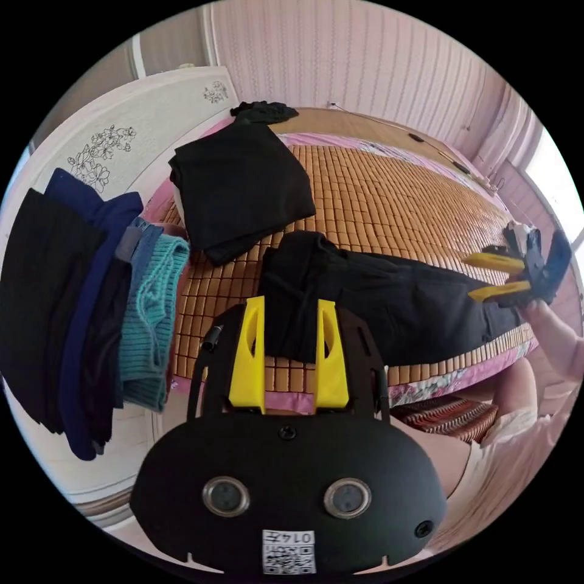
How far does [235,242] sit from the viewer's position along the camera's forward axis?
30.9 cm

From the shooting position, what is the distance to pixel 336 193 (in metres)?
0.435

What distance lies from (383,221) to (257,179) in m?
0.337

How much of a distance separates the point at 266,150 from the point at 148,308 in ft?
1.256

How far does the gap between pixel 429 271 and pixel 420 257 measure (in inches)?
2.62

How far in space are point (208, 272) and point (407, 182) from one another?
767 mm

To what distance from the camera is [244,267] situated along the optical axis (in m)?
0.356

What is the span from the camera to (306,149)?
561 millimetres

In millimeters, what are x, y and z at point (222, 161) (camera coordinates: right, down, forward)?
(-146, -282, 270)

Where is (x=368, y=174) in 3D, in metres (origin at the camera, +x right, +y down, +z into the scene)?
(0.272, -0.443, 0.489)

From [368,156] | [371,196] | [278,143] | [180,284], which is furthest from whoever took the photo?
[368,156]

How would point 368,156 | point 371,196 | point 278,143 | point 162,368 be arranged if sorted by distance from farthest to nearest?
point 368,156, point 371,196, point 278,143, point 162,368

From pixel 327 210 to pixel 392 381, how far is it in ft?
1.385

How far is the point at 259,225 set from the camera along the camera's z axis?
0.292 metres

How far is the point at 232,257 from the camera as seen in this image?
338 mm

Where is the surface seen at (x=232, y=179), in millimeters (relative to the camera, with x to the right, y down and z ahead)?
(-116, -226, 268)

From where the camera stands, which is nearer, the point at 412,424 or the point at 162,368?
the point at 162,368

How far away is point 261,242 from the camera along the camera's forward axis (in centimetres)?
37.6

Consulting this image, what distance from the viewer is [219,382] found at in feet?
0.216

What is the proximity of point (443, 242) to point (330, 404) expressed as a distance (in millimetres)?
592

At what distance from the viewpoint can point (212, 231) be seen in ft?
0.847

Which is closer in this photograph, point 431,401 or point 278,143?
point 278,143

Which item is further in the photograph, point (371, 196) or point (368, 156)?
point (368, 156)
